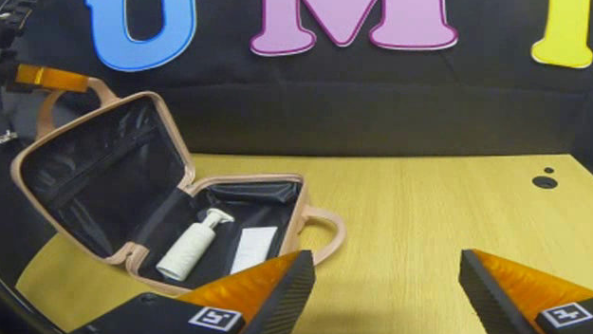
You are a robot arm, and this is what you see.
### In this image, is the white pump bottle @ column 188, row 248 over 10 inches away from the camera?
Yep

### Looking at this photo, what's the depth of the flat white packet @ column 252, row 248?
16.8 inches

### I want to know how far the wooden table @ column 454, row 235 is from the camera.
14.9 inches

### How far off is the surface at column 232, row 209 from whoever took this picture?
20.7 inches

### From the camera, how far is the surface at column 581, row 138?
17.4 inches

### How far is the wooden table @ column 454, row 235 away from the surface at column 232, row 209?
15.3 inches

